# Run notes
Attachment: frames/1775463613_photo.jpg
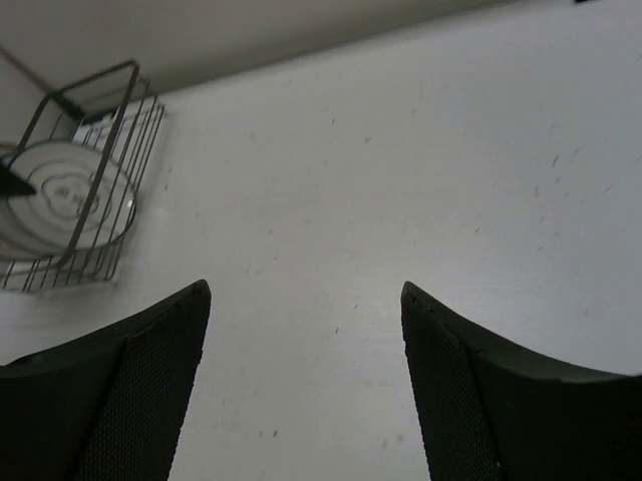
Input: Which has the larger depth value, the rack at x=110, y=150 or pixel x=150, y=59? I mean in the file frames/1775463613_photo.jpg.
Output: pixel x=150, y=59
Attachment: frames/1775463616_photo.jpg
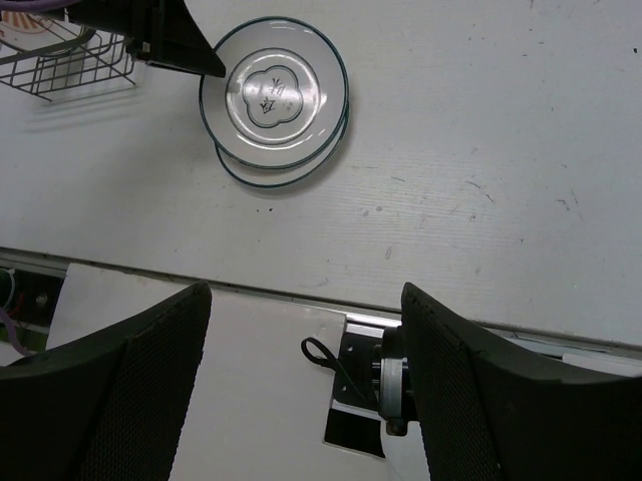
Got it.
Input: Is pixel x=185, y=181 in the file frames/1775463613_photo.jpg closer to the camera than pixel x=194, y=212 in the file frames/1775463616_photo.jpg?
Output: no
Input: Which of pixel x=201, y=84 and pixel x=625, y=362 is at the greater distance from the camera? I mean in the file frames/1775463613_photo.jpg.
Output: pixel x=201, y=84
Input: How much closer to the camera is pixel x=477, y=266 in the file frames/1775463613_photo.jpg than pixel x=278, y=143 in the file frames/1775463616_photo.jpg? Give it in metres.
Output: 0.079 meters
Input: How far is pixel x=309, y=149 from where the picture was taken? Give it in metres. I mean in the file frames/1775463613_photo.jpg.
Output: 0.577 meters
